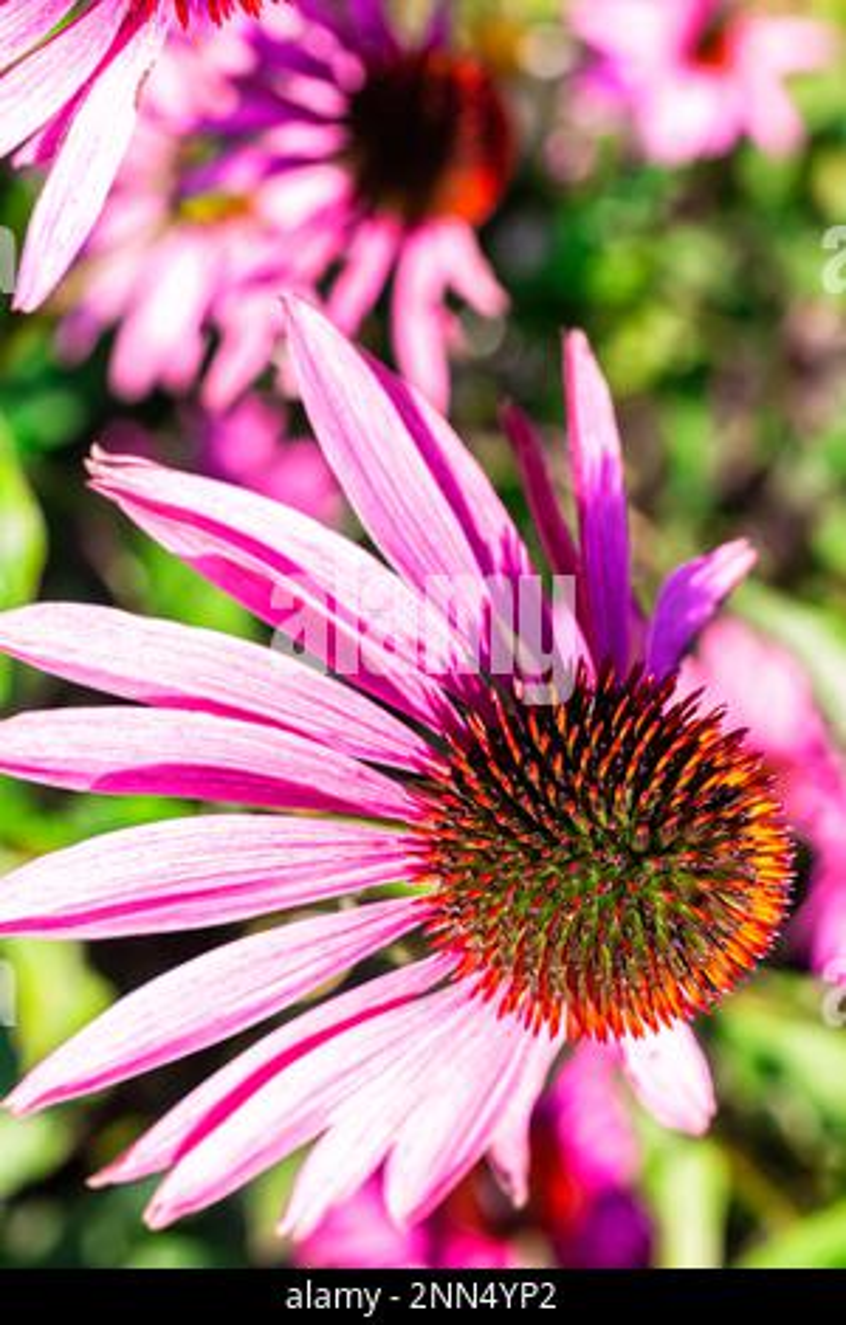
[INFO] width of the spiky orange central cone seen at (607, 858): 3 cm
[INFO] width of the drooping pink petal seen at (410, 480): 1 cm
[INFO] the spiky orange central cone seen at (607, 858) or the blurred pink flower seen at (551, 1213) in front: the spiky orange central cone
